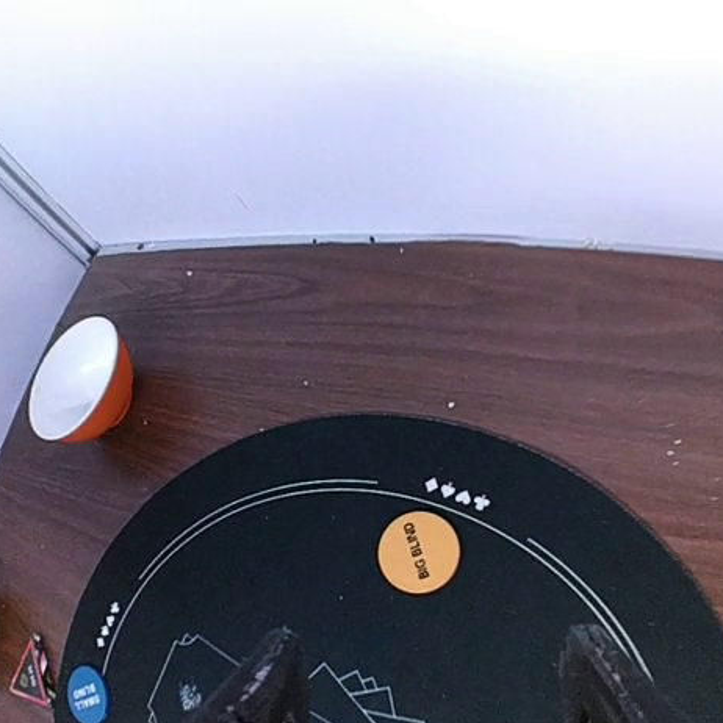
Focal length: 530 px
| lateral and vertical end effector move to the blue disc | Left: 26.2 centimetres, then down: 25.5 centimetres. |
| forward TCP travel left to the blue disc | 11.5 centimetres. |
